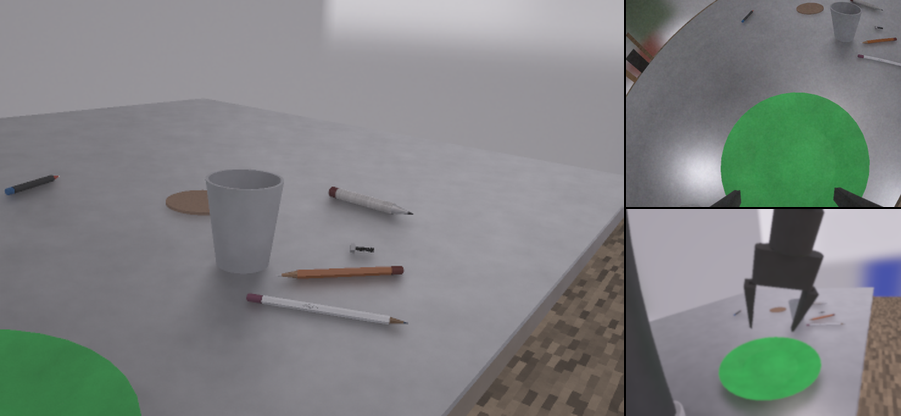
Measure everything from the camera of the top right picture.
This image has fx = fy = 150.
### how far forward along the approach axis is the pencil seen at (882, 60) relative to the finger tips
0.163 metres

### I want to know how far the cup is from the camera.
0.277 metres

### Looking at this frame, should the TCP go left to align with the cup? Return a boolean.
false

### Would a move to the left bring the gripper in line with the pencil seen at (882, 60)? Return a boolean.
false

### Operator here: in the gripper camera, should I jog up or down to aim at the pencil seen at (882, 60)?
up

